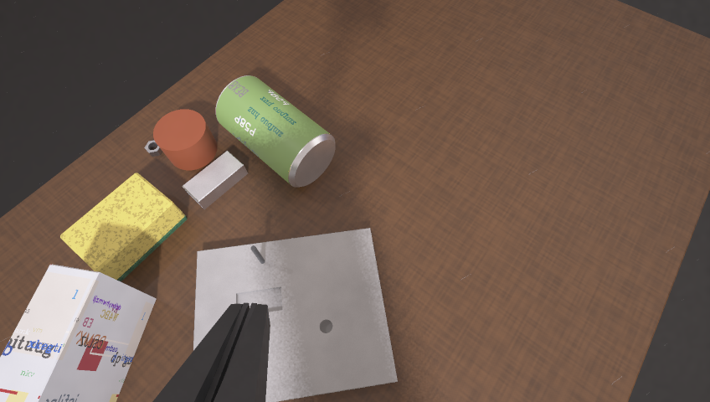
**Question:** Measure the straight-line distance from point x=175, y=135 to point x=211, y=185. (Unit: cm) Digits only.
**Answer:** 6.6

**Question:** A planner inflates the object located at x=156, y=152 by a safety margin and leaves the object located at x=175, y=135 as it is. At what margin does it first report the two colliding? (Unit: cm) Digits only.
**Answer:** 0.6

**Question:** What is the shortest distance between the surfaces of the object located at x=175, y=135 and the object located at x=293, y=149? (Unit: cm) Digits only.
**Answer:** 1.2

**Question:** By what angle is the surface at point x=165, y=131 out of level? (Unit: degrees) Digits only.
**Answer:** 0

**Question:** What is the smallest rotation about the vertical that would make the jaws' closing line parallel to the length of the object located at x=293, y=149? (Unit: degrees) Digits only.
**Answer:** 41

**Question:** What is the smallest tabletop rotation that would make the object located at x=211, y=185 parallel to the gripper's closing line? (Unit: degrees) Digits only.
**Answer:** 49

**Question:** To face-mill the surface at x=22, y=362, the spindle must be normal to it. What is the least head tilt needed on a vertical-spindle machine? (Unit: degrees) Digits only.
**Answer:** 0

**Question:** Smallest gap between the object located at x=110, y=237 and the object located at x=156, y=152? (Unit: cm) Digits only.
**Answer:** 4.4

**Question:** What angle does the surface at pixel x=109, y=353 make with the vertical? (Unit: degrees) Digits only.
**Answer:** 0

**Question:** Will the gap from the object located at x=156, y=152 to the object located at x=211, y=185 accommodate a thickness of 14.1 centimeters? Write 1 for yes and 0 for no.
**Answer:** 0

